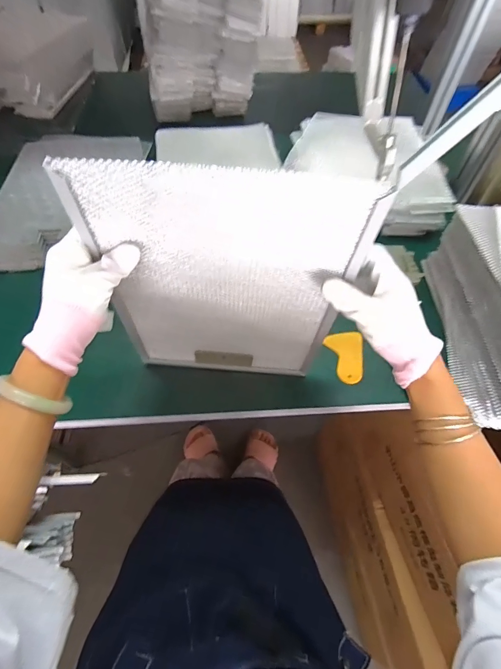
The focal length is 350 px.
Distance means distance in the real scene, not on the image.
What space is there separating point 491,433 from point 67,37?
4.684 feet

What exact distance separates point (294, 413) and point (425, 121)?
0.799 metres

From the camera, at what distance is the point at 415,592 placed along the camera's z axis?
666mm

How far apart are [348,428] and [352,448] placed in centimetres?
4.9

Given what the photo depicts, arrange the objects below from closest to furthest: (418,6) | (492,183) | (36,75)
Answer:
(418,6), (492,183), (36,75)

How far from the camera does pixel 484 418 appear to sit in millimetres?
493

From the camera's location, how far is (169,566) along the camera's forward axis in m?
0.544

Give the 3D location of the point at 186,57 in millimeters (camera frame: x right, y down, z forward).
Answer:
(-163, -705, 881)

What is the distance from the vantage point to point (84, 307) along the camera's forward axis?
29.9 cm

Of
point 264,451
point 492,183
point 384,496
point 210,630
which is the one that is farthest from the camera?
point 264,451

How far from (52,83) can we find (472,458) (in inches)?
48.44

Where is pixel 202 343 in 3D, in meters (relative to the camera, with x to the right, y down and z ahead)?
(-0.069, 0.013, 0.493)

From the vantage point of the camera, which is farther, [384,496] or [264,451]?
[264,451]

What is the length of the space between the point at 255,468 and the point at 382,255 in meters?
0.519

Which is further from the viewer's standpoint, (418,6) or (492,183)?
(492,183)

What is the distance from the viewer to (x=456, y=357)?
0.540 m

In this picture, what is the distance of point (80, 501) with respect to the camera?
0.966 metres

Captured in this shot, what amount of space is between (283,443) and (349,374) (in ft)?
2.716

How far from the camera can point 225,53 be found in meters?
0.897

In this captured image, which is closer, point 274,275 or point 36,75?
point 274,275

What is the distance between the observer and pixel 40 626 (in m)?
0.280

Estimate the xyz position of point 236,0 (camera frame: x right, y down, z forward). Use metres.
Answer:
(-0.033, -0.806, 0.838)

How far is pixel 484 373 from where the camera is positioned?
0.506 m
